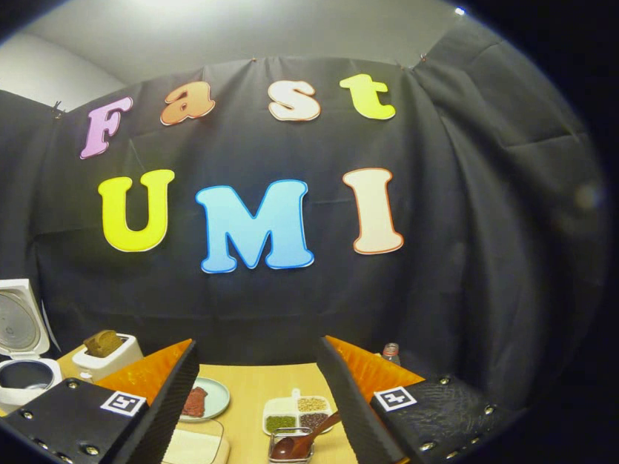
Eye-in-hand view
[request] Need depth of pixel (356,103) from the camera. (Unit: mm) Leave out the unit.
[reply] 842
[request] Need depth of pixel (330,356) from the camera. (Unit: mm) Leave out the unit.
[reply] 119
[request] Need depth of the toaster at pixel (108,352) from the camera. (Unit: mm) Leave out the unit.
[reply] 353
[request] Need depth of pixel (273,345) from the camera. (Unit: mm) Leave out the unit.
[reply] 685
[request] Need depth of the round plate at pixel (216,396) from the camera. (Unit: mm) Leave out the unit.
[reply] 441
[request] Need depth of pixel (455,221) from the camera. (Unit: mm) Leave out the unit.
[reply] 760
